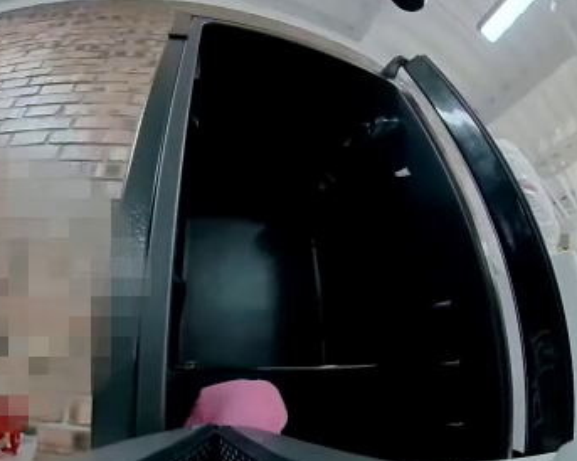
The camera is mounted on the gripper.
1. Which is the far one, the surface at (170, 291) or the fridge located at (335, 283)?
the fridge located at (335, 283)
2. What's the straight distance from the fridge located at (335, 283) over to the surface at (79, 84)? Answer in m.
0.959 m
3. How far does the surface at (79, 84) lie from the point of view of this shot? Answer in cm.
63.9 cm
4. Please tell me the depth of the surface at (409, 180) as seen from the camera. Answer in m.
0.392 m
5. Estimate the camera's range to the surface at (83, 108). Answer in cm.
59.8 cm
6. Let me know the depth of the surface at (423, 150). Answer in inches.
14.9 in
